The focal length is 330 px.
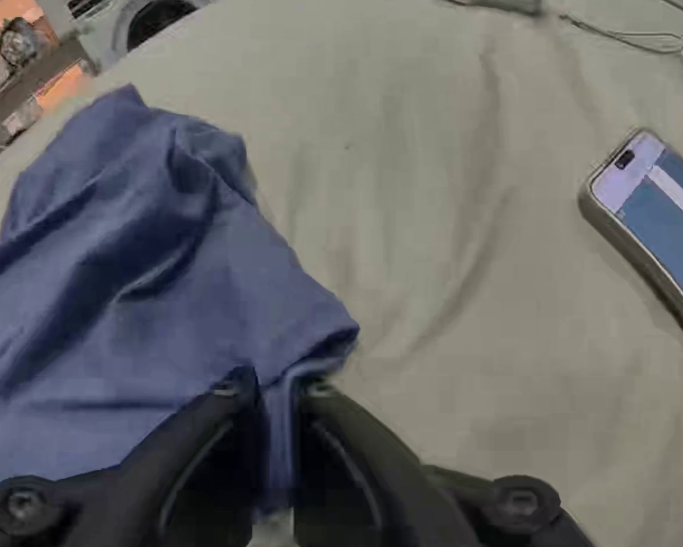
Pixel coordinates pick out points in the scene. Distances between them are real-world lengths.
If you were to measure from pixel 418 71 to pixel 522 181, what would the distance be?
11.6 cm

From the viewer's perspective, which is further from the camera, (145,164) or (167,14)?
(167,14)

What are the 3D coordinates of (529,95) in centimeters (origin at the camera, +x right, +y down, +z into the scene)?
(11.6, -9.7, 15.9)

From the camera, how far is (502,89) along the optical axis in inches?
6.55

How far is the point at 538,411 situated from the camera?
0.298 ft

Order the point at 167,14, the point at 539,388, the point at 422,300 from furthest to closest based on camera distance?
the point at 167,14
the point at 422,300
the point at 539,388

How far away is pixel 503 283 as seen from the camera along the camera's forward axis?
114 mm

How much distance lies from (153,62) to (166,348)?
550 mm

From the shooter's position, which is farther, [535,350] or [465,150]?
[465,150]

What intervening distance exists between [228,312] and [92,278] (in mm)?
71

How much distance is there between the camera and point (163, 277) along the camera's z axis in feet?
0.405

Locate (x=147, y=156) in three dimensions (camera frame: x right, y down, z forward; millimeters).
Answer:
(-123, -74, 178)

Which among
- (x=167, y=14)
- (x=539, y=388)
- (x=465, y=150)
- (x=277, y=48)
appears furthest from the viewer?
(x=167, y=14)

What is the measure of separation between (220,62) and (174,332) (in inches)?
12.77

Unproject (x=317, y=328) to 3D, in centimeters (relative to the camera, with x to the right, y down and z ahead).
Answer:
(-0.7, 1.7, 10.1)

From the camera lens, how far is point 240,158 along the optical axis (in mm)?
170

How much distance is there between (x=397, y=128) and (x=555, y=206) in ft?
0.299

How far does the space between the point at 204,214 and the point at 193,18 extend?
0.766 meters

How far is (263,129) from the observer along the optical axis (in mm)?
198

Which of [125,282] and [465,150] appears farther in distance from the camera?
[465,150]

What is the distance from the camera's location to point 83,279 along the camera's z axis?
0.386 feet

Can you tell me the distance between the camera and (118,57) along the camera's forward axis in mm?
906

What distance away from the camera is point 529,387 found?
0.313ft
